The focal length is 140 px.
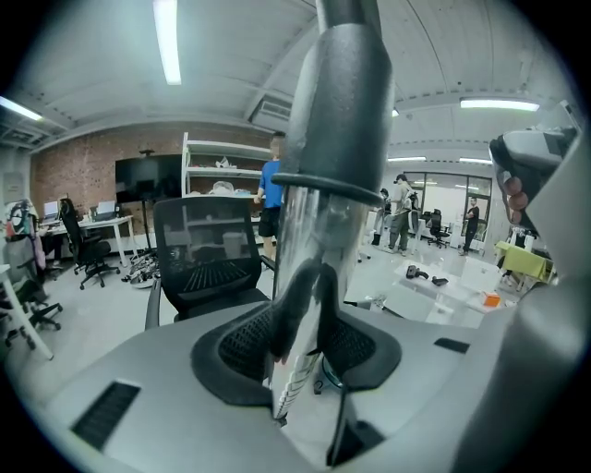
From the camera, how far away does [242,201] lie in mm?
778

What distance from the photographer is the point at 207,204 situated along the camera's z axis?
2.168ft

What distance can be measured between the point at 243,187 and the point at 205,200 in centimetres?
256.5

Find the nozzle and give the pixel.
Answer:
(337, 121)

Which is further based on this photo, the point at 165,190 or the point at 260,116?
the point at 260,116

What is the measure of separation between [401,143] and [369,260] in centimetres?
395.3

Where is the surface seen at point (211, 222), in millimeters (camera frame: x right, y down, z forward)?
(-424, -64, 664)

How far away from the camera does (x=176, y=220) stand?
1.816ft

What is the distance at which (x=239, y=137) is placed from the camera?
2.679 metres

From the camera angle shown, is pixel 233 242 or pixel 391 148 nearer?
pixel 233 242

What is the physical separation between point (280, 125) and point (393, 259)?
387.2 centimetres

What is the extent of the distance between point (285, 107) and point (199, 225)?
2.927 m

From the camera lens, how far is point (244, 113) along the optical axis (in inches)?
98.65

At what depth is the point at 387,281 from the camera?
1.795 metres

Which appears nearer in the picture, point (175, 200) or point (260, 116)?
point (175, 200)

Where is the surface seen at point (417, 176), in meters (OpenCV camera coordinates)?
(5.508, -2.575, 4.803)

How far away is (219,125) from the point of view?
2.377 metres

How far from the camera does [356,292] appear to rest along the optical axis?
1571 mm
